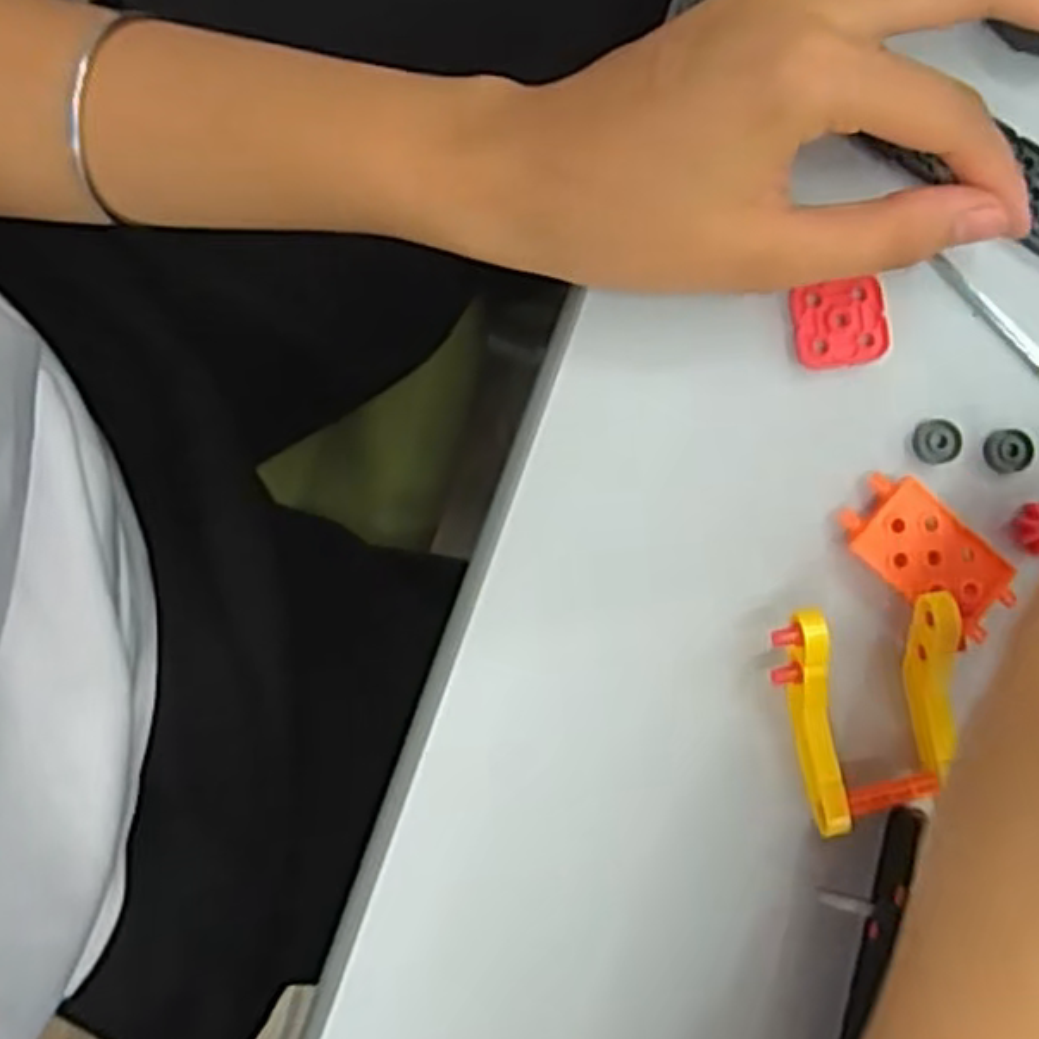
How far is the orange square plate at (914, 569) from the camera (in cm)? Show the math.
Edge pixels: (868, 480), (1011, 607)
True size ≈ 5.1 cm
Size in pixels = √((1011 − 868)² + (607 − 480)²) = 191 px
Focal length ≈ 1090 px
Distance from the camera = focal length × true size ÷ size in pixels = 1090 × 5.1 ÷ 191 = 29.1 cm
